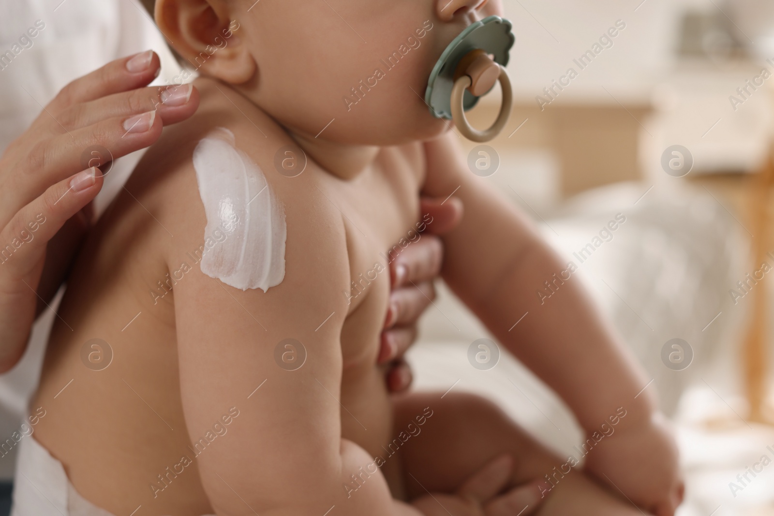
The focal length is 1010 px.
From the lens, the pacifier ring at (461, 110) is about 368 millimetres away.
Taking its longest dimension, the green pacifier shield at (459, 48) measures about 42 millimetres.
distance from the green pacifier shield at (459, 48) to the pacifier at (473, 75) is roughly 11 millimetres
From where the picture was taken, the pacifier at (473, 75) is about 366 millimetres away.
